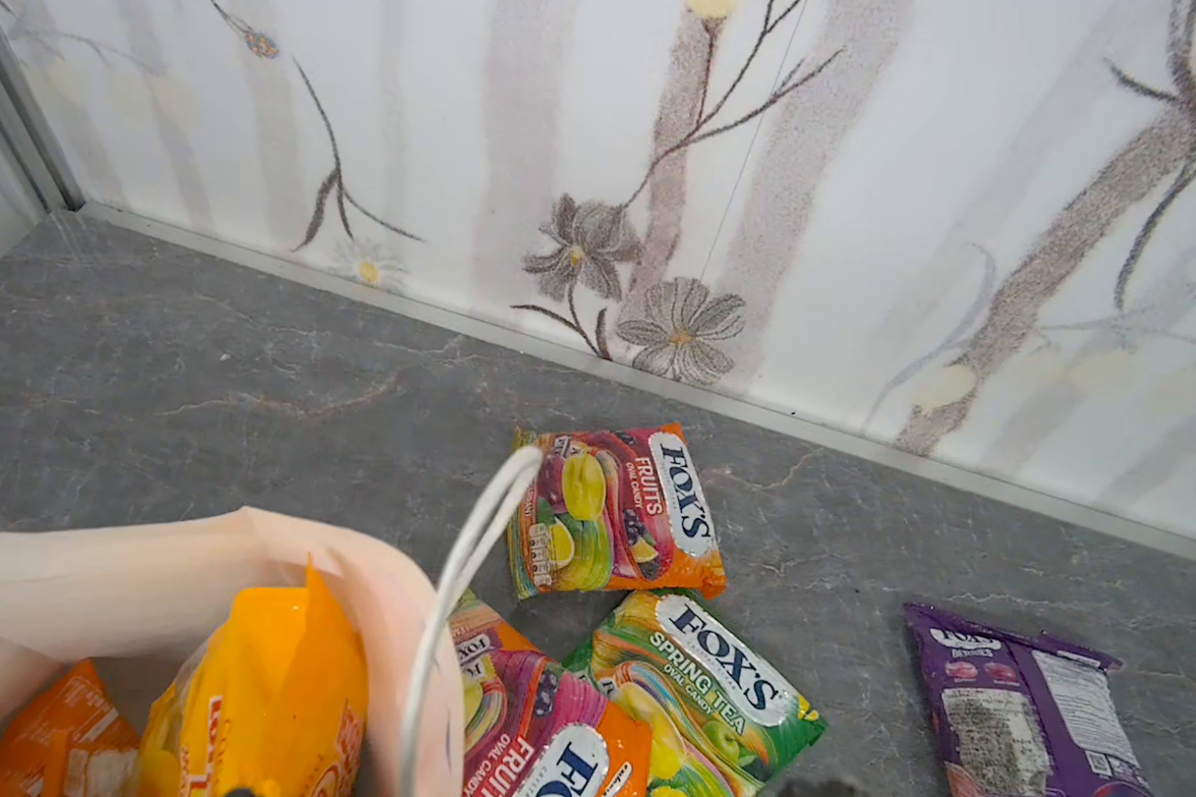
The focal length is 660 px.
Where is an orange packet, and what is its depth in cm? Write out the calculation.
Location: (612, 521)
Edge pixels: (516, 511), (709, 510)
Span in the image = √((709 − 516)² + (511 − 510)²) = 193 px
Real span ≈ 13.3 cm
Distance from the camera = focal length × real span / span in the image = 660 × 13.3 / 193 = 45.5 cm
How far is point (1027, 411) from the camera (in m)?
0.516
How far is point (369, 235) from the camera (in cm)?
57.5
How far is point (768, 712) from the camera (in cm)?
40.4
